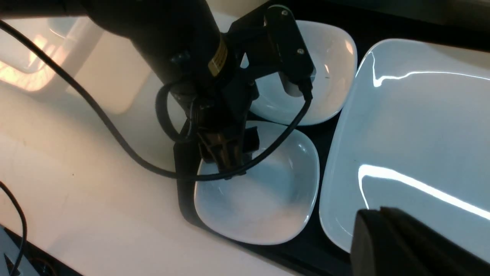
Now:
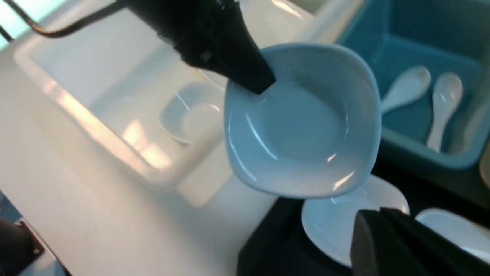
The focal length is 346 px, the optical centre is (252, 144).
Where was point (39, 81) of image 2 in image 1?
out of view
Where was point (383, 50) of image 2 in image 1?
out of view
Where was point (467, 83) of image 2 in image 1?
out of view
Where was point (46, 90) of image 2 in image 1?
out of view
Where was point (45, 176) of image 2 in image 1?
out of view
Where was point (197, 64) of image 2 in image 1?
moved
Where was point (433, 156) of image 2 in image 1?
out of view
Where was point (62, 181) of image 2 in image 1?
out of view
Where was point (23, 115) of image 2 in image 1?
out of view
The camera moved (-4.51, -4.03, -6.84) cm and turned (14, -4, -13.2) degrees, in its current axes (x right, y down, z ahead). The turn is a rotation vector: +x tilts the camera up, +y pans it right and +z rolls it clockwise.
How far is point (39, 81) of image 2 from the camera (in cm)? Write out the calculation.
Same point in image 1: out of view, so can't triangulate
Depth by eye ≈ 51.5 cm
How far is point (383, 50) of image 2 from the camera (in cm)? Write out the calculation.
Same point in image 1: out of view, so can't triangulate
Depth by eye ≈ 62.2 cm
